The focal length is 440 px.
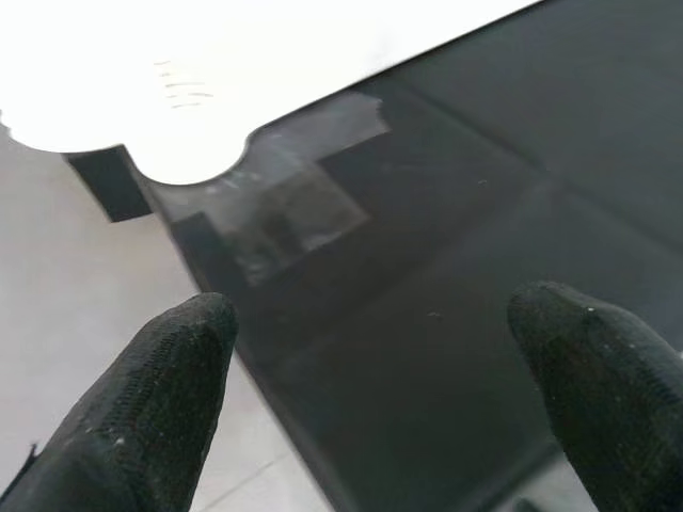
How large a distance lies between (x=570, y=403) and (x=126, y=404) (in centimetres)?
7.3

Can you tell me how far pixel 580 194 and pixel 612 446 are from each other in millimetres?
231

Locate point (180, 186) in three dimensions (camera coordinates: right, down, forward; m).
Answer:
(-0.110, -0.047, 0.288)

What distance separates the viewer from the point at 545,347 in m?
0.084

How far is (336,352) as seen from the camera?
0.672 feet

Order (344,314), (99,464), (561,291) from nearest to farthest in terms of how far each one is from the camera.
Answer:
(99,464) < (561,291) < (344,314)

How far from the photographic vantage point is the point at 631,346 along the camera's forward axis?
0.216 feet

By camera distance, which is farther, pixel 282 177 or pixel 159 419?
pixel 282 177

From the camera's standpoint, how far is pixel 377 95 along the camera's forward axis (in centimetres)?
34.2

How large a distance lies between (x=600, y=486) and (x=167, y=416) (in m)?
0.070

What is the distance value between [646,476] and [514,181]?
23.5 cm

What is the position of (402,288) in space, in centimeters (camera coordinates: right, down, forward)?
(2.9, 1.6, 22.6)

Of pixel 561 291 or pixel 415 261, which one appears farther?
pixel 415 261

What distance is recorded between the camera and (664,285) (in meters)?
0.220

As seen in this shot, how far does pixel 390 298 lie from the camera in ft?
0.730

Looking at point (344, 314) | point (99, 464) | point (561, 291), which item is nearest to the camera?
point (99, 464)

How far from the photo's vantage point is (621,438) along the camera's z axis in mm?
64

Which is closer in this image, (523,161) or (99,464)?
(99,464)

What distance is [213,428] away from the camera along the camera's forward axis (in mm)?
87

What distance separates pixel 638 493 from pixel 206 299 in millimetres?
83

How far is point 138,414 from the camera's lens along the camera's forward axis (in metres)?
0.063

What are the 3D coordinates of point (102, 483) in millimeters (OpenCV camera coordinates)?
(-31, 29, 55)
